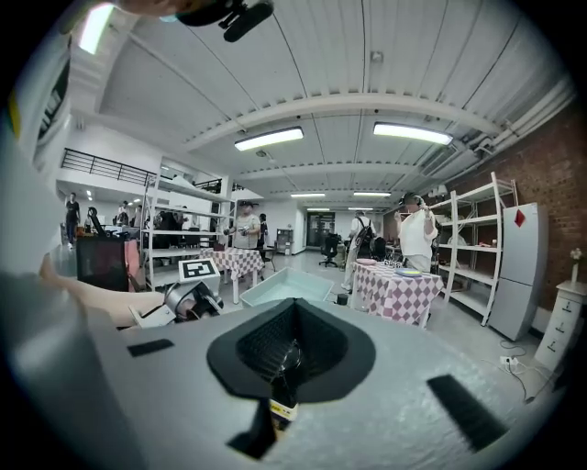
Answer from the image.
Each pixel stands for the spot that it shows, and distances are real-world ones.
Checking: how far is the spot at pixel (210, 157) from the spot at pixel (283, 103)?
229.7 centimetres
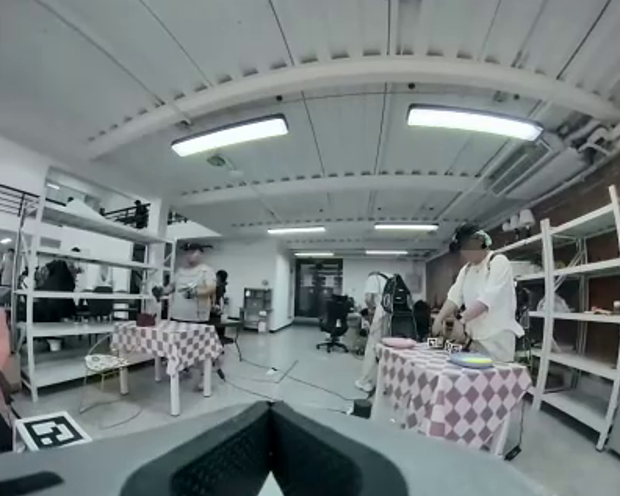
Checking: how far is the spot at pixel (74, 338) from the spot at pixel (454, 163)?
582.6 centimetres
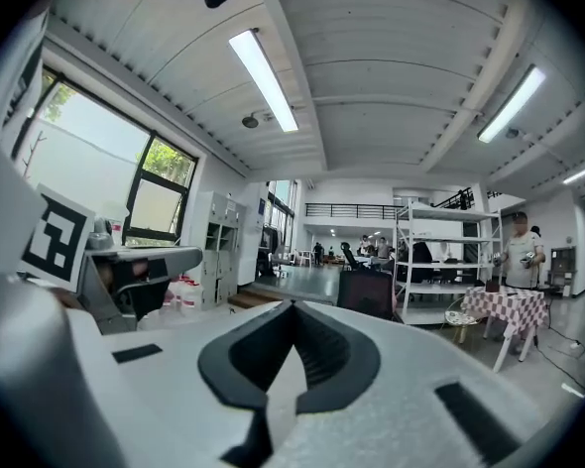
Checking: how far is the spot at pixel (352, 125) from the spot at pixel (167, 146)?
283.7 centimetres
